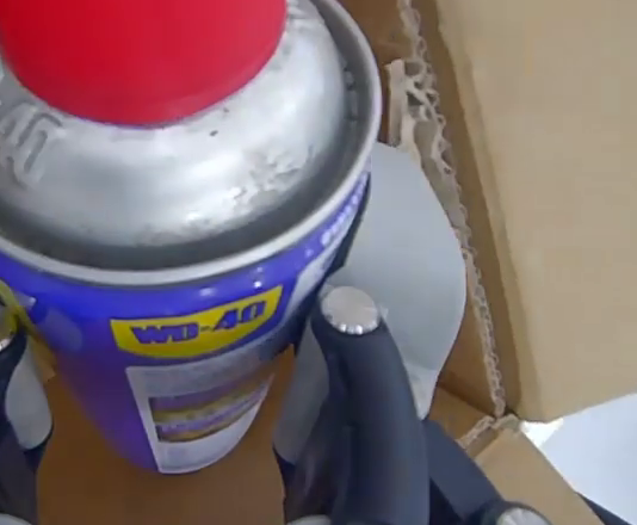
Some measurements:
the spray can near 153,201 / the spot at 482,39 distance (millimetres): 93
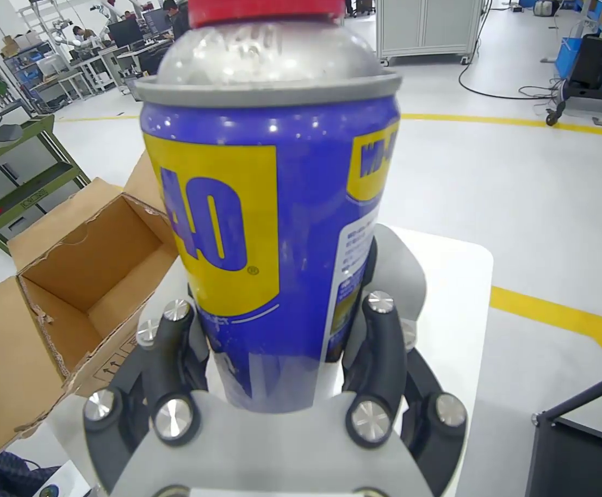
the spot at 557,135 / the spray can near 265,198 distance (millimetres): 2362
